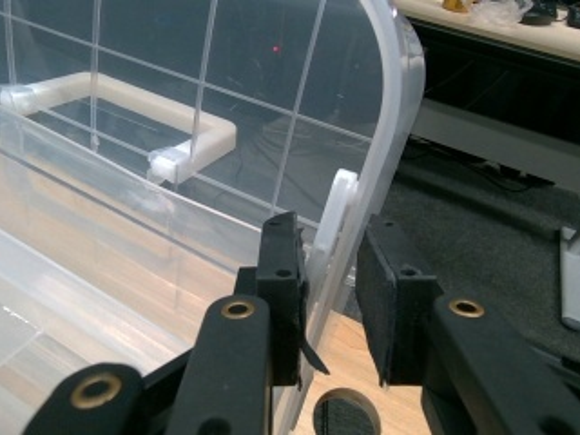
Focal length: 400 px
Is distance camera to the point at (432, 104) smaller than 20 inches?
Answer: Nope
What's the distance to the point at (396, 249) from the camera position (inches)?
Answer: 3.4
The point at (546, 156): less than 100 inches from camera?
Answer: Yep
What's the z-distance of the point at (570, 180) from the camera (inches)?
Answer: 52.3
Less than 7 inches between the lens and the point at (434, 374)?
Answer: Yep
